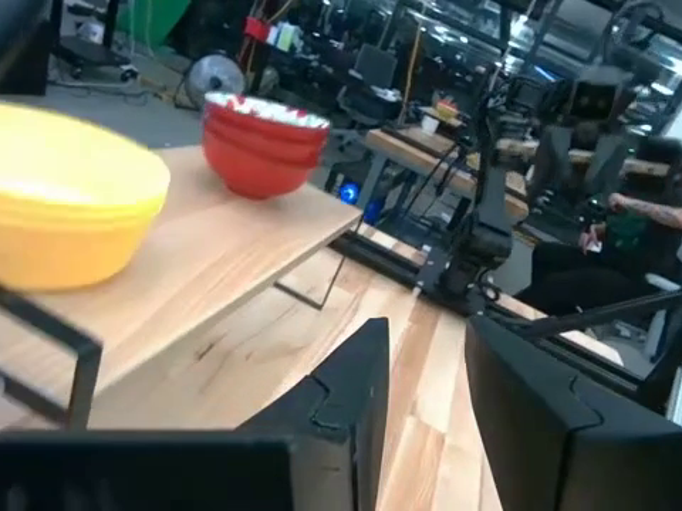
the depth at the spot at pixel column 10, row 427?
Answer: Roughly 337 mm.
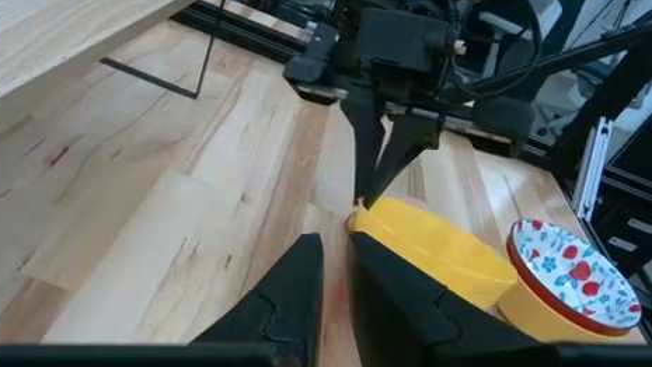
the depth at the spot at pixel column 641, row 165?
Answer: Roughly 2737 mm.
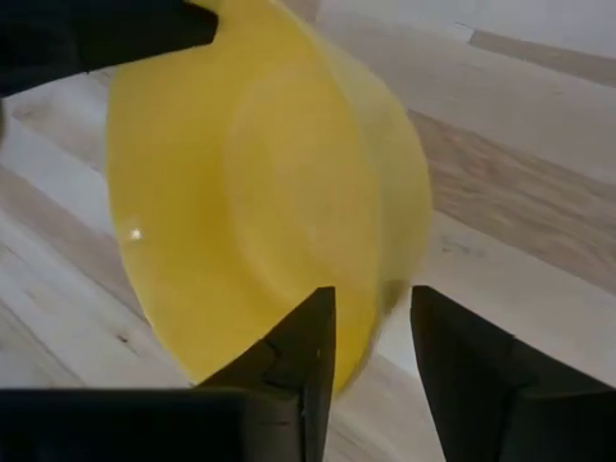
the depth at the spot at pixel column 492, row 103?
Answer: Roughly 216 mm.
